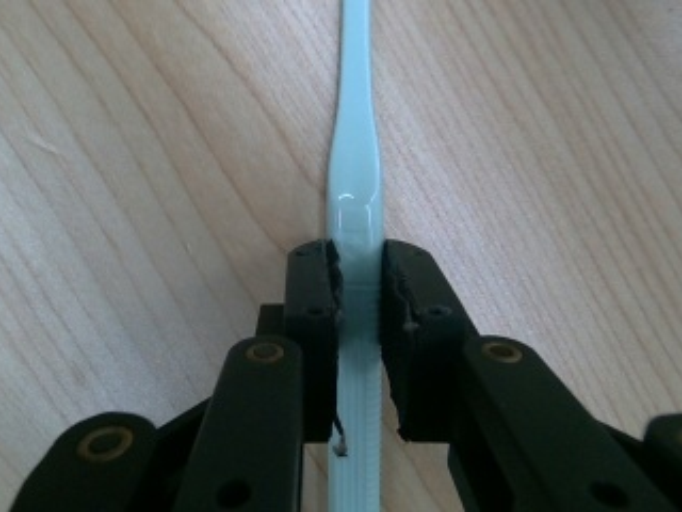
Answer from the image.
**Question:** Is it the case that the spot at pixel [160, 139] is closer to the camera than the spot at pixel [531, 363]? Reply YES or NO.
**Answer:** NO

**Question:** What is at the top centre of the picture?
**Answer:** It is the narrow part of a pale blue plastic handle, which looks like a toothbrush's.

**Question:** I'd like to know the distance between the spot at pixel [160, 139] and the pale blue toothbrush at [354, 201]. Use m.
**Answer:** 0.046m

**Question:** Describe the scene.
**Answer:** A black two-fingered gripper is closed around a slim, pale blue plastic handle that looks like a toothbrush's. Behind it is a light wood-grain surface. The gripper's fingertips look worn and torn along their inner edges.

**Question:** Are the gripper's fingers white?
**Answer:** No, the gripper's fingers are black.

